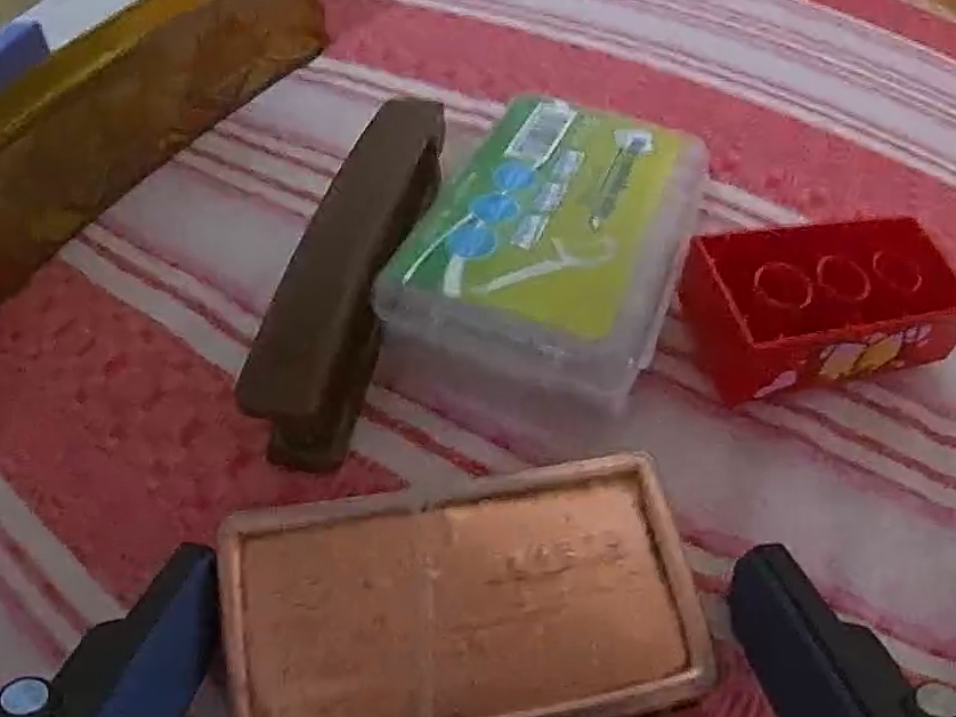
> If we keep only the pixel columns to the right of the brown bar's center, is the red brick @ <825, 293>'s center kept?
yes
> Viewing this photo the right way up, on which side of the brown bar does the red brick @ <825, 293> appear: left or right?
right
